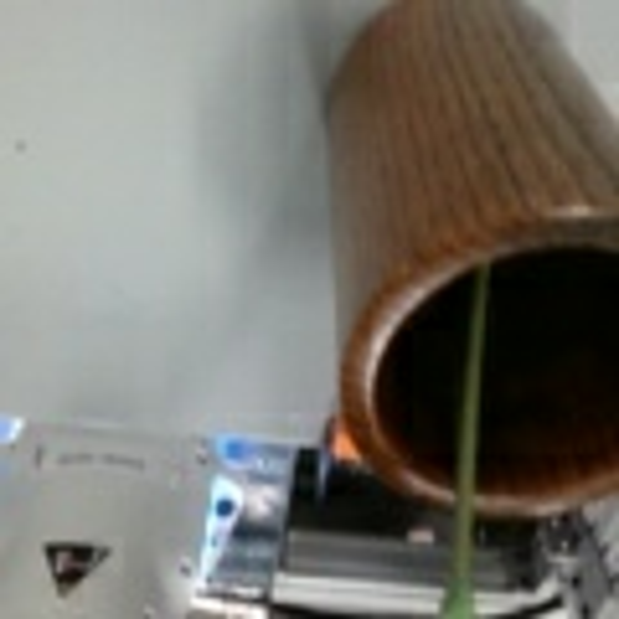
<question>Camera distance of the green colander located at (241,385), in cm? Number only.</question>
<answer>Not found.</answer>
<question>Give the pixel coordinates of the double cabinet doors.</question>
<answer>Not in the image.</answer>
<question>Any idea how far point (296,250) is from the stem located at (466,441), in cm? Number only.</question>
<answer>15.4</answer>
